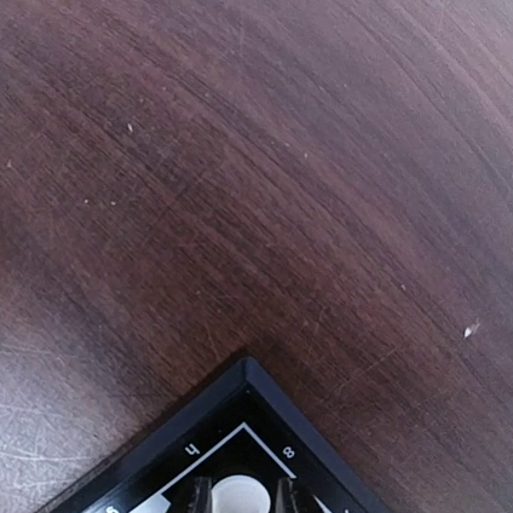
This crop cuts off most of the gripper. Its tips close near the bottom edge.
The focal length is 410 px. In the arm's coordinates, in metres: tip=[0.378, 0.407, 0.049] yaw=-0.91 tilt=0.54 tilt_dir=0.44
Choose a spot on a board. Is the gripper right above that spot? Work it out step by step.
Board: at (148, 456)
Going straight down, the gripper lands at: (237, 479)
Offset right in the picture ~ -0.025 m
Offset up in the picture ~ 0.007 m
Picture right, in the arm's axes = (cos(yaw), sin(yaw)) = (cos(-0.91), sin(-0.91)) = (0.614, -0.790)
Picture up, in the arm's axes = (-sin(yaw), cos(yaw)) = (0.790, 0.614)
Move = offset right * picture right + offset up * picture up = -0.025 * (0.614, -0.790) + 0.007 * (0.790, 0.614) = (-0.010, 0.024) m
Goal = tip + move = (0.378, 0.407) + (-0.010, 0.024) = (0.368, 0.431) m
Distance to move = sqrt((-0.010)**2 + 0.024**2) = 0.026 m
Lined up (within 0.02 m)? 0.026 >= 0.02, so no
